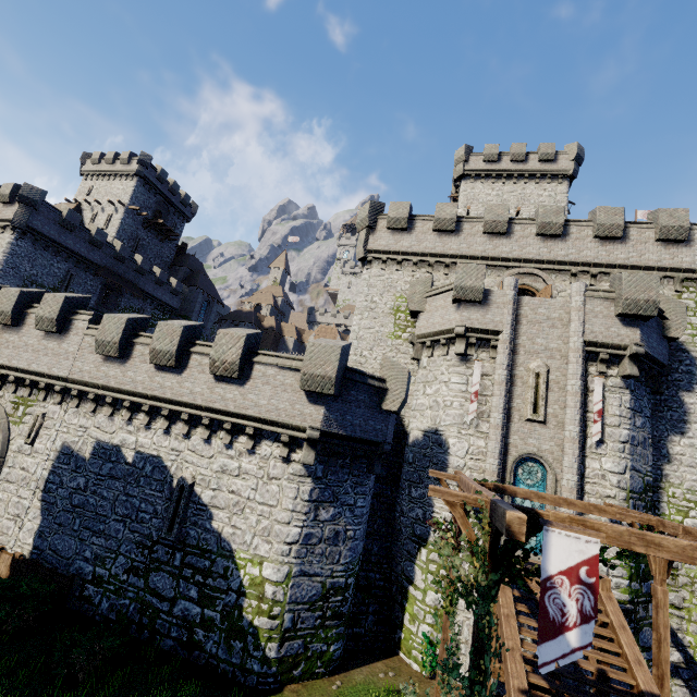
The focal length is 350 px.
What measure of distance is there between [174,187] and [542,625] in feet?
200

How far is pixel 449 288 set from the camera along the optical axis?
58.4 feet

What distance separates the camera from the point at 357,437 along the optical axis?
536 inches

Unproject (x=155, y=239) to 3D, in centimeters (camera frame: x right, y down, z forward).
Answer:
(-2796, -1583, 5041)

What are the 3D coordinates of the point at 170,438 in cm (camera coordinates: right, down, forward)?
(-741, 374, 1451)

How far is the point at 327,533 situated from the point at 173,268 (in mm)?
52194

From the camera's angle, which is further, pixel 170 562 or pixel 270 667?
pixel 170 562

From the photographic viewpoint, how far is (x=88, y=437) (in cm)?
1540

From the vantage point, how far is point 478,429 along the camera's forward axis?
15773 mm

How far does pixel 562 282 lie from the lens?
65.9 feet

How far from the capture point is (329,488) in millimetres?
13320

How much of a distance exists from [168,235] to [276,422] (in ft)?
160

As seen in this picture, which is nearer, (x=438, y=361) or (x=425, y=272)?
(x=438, y=361)

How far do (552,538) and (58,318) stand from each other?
814 inches

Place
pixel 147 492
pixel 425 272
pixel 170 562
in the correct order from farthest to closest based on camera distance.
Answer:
pixel 425 272
pixel 147 492
pixel 170 562

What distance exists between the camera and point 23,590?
12.0 meters

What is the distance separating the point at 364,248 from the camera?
23.0m

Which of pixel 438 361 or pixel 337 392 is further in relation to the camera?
pixel 438 361

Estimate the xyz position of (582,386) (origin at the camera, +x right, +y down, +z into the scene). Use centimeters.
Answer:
(998, 161, 1489)

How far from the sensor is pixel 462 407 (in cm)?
1617

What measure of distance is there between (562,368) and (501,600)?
991cm

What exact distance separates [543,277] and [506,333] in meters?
6.77

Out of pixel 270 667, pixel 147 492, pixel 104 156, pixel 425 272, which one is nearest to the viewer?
pixel 270 667
